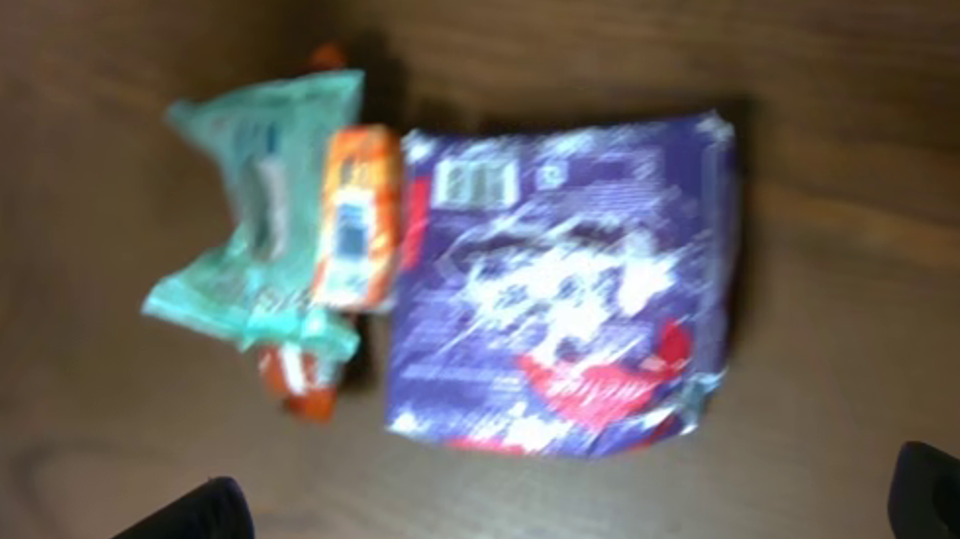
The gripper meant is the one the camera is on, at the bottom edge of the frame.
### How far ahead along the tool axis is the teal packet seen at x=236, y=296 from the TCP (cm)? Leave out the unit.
16.3

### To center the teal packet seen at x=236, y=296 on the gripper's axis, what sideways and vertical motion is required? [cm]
left 13.1; down 4.3

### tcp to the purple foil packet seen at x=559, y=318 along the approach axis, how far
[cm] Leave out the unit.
12.0

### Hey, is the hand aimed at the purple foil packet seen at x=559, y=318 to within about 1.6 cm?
No

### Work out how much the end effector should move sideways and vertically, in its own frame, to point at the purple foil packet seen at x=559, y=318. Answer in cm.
right 0.2; down 2.9

